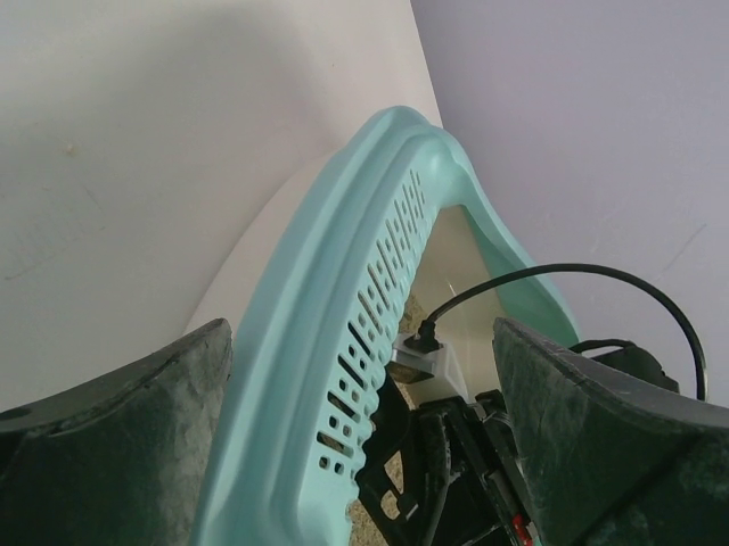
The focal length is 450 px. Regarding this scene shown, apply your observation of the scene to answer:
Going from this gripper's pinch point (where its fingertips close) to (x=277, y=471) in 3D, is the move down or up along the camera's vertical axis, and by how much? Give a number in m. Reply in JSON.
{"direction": "down", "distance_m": 0.046}

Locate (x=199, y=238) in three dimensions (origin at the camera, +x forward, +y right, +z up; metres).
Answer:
(0.244, -0.093, 0.020)

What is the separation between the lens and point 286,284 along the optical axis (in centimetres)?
17.0

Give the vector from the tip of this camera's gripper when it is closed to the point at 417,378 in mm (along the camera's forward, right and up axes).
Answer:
(159, 37, -54)

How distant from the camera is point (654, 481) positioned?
0.215ft

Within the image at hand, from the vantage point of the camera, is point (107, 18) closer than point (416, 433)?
Yes

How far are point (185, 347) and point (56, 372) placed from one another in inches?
4.00

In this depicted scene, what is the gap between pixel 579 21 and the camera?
555 mm

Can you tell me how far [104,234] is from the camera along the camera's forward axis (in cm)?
19.8

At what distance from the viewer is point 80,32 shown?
0.641 feet

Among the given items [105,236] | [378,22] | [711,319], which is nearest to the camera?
[105,236]

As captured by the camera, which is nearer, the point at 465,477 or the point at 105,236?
the point at 105,236

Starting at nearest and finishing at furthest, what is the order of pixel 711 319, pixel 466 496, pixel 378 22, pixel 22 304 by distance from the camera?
pixel 22 304, pixel 466 496, pixel 378 22, pixel 711 319

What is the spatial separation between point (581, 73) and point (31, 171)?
0.63 m

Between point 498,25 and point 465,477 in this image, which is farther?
point 498,25

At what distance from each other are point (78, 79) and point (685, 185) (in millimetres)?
699

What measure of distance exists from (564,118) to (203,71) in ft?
1.75

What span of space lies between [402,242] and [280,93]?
0.532ft

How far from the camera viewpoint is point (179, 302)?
0.23m

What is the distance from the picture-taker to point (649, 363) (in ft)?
0.96

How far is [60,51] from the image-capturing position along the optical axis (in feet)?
0.62

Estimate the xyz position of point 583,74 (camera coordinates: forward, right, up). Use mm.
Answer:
(583, 287, 265)

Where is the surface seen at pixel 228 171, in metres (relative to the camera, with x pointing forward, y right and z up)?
(0.265, -0.084, 0.062)

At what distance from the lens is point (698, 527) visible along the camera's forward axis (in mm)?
61

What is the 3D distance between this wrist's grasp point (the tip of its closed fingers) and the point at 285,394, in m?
0.04

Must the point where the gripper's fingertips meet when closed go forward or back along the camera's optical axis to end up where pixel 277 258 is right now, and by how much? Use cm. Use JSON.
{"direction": "forward", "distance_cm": 3.1}

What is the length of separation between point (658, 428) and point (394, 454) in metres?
0.25
